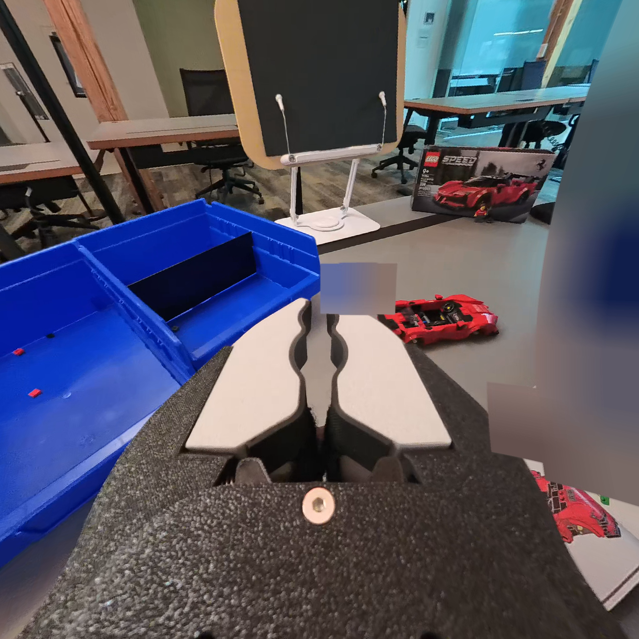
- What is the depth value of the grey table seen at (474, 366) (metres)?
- 0.334 metres
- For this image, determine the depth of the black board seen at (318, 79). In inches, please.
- 18.1 inches
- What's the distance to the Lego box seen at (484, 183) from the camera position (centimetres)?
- 61.8 centimetres
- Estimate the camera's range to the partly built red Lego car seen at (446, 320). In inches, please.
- 15.2 inches
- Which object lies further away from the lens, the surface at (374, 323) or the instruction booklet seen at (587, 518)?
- The instruction booklet seen at (587, 518)
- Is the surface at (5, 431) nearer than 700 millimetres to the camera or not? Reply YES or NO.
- YES
